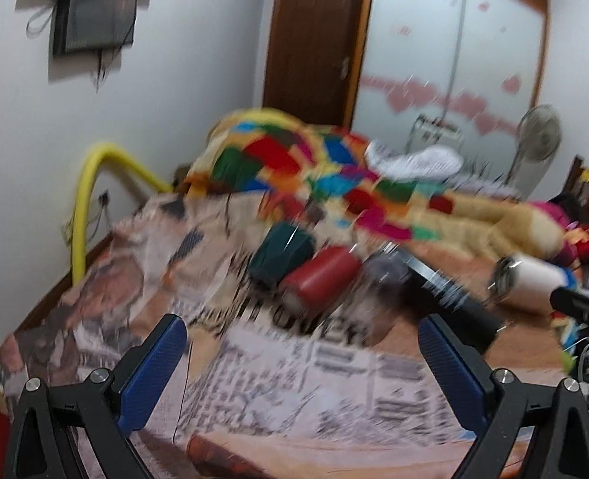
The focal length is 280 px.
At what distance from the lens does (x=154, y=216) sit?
0.638 m

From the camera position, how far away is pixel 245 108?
258.3 cm

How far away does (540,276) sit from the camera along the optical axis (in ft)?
1.032

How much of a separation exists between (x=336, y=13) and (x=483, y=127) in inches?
68.12

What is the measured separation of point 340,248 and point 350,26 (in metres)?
2.696

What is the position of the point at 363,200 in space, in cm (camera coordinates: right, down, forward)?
(19.4, -10.9, 76.6)

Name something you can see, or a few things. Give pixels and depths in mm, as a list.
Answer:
- yellow tube (81, 206): 900 mm

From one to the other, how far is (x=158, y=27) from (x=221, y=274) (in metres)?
1.418

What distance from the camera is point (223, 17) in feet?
5.157

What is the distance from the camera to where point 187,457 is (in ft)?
0.646

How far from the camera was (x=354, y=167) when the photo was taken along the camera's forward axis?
95.5 cm

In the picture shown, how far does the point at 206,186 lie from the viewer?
2.687 feet

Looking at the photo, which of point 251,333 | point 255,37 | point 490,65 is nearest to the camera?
point 251,333

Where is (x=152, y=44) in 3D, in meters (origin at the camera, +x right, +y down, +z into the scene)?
(-0.756, -1.018, 1.048)

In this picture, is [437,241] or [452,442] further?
[437,241]

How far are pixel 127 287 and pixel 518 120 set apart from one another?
2.672 m

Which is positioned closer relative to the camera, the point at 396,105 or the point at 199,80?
the point at 199,80

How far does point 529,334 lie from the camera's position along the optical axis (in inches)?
12.37
